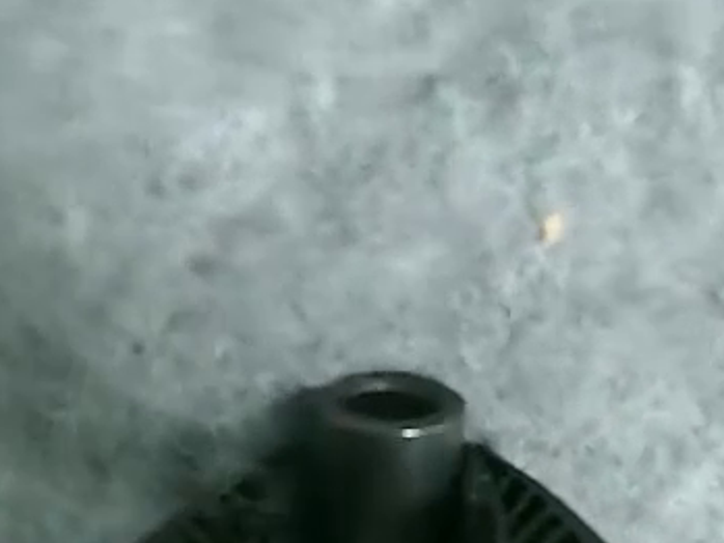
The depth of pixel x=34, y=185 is 10.2 centimetres.
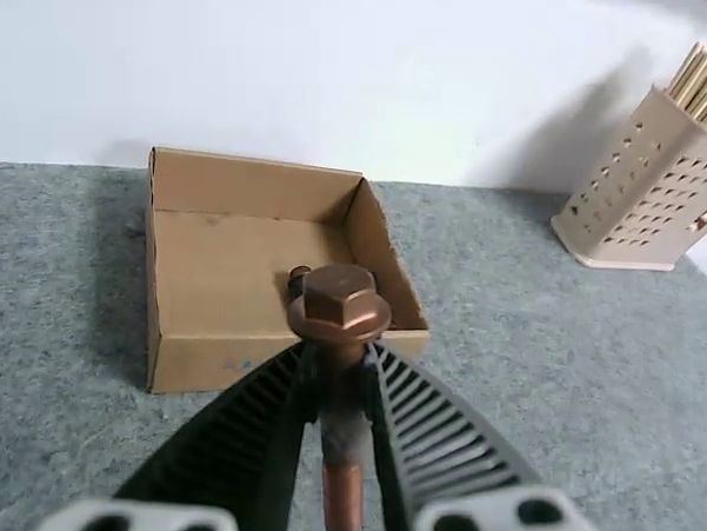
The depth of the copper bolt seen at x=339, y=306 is 11.0 centimetres.
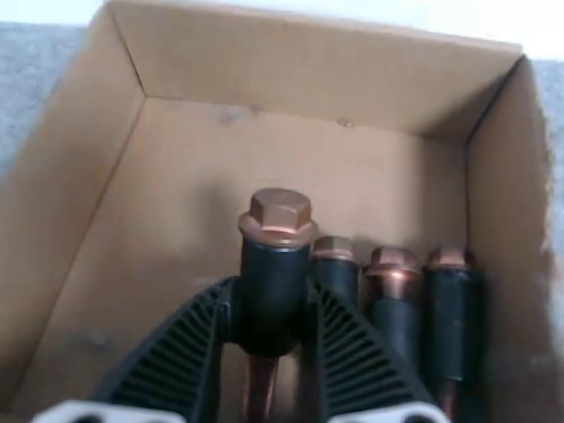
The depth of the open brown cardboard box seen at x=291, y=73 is 17.3 centimetres.
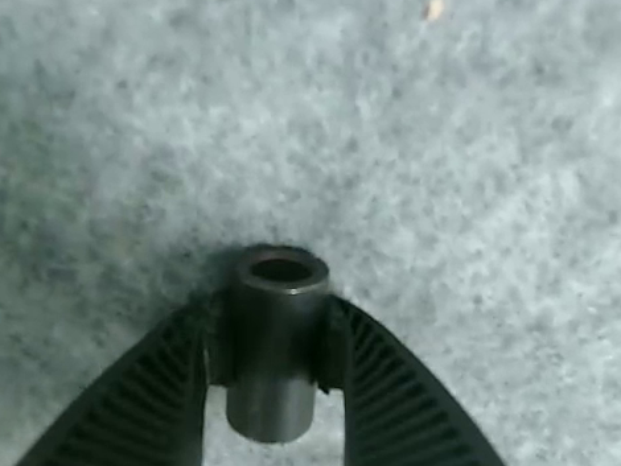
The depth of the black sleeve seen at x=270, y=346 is 10.8 centimetres.
